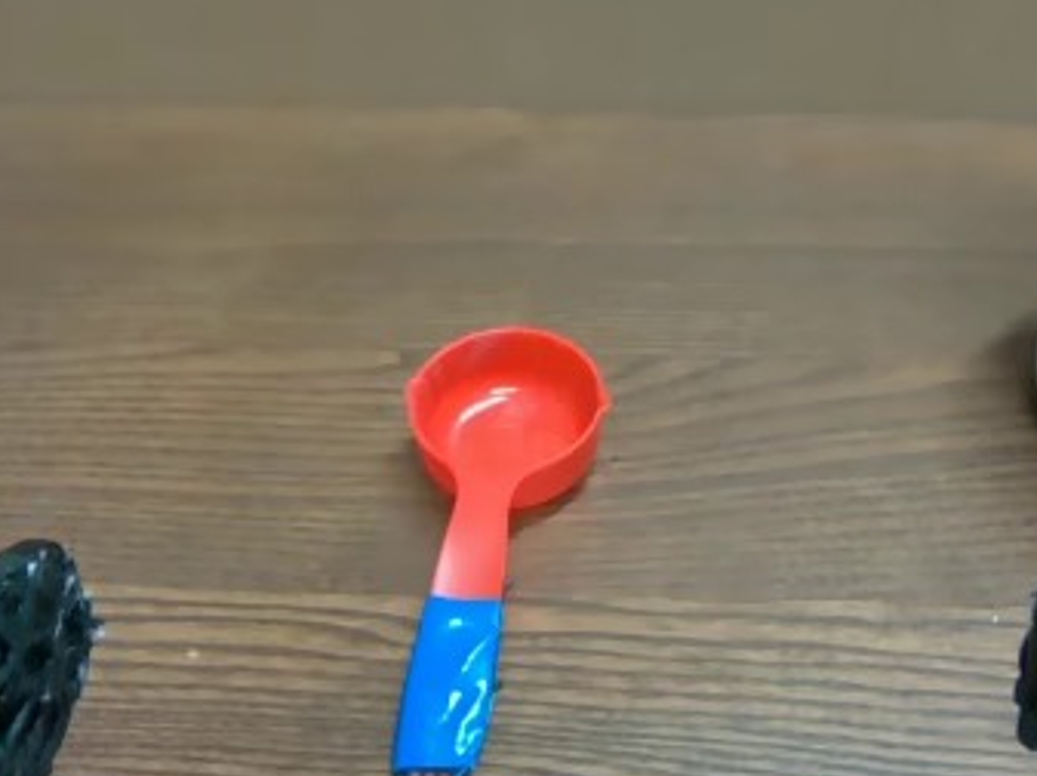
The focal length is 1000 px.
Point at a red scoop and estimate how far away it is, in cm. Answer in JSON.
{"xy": [506, 395], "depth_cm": 35.3}
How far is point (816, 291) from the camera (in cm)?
43.7
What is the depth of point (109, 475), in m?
0.339
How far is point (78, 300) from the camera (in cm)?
43.0
